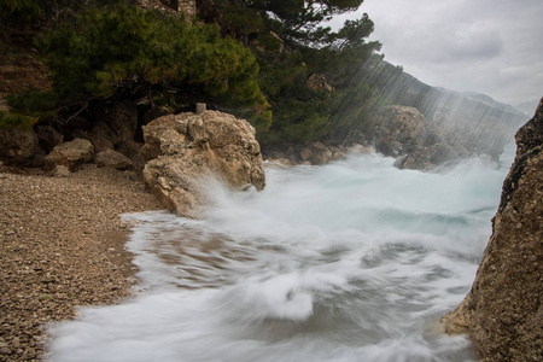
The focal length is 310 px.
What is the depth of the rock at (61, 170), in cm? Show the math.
Edges: (52, 171), (70, 171)
Real size ≈ 34.2 cm
Size in the image = 70 - 52 = 18 px
Distance from the camera = focal length * real size / size in the image = 310 * 34.2 / 18 = 589.0 cm
